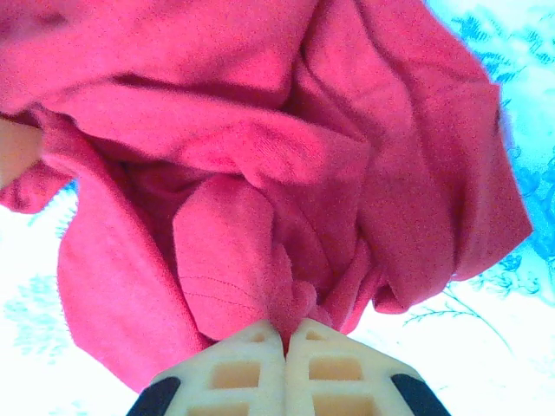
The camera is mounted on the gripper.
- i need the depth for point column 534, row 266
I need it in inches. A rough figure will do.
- 7 inches
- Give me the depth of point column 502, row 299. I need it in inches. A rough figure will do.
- 7 inches
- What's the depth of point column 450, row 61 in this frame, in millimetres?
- 164 millimetres
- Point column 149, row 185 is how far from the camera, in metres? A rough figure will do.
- 0.16 metres
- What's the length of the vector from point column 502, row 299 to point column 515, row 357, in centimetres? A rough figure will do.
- 3 centimetres
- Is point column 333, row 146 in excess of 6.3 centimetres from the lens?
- Yes
